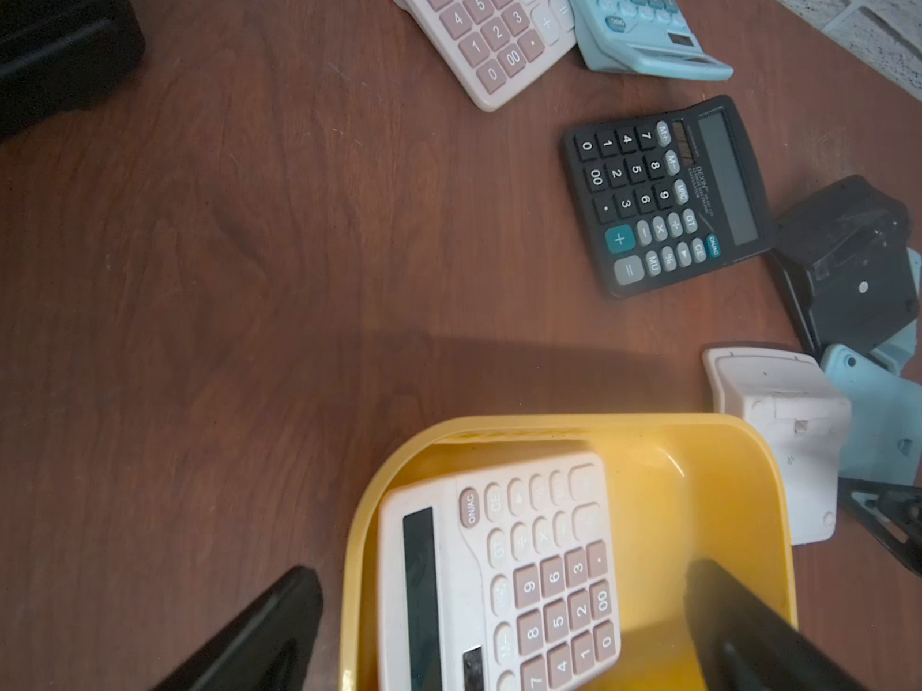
If the gripper wants to line up with the black case at (48, 53), which way should it move laterally?
A. left
B. right
-> A. left
Keeping the black calculator at (662, 173) where it is, which way must the white calculator at (497, 615) be moved to reach it, right or left?
A. left
B. right
-> B. right
Is the black calculator at (662, 173) supposed to come closer to the camera or go farther from the camera to get to the white calculator at (497, 615)?
A. farther
B. closer
-> B. closer
Judging by the image, which way, down or up, should the white calculator at (497, 615) go to reach the black case at (48, 53)?
A. down
B. up
-> B. up
In this wrist-camera image, is the black calculator at (662, 173) farther from the camera than the black case at (48, 53) or closer to it?
A. closer
B. farther
-> B. farther
Vertically in the image, from the black calculator at (662, 173) to the white calculator at (497, 615): up or down?
A. down
B. up
-> A. down
